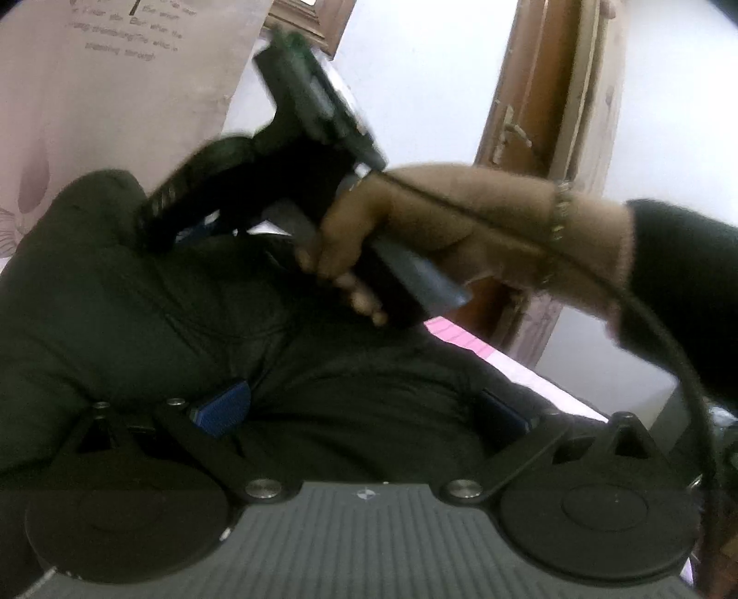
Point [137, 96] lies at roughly 24.8 cm from the camera.
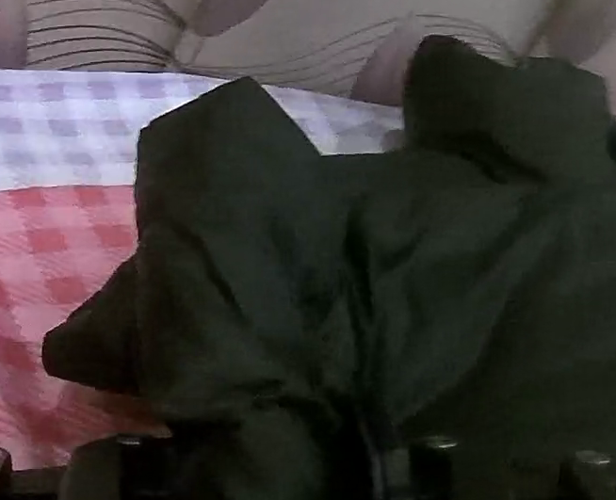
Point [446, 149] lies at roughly 32.1 cm from the camera.
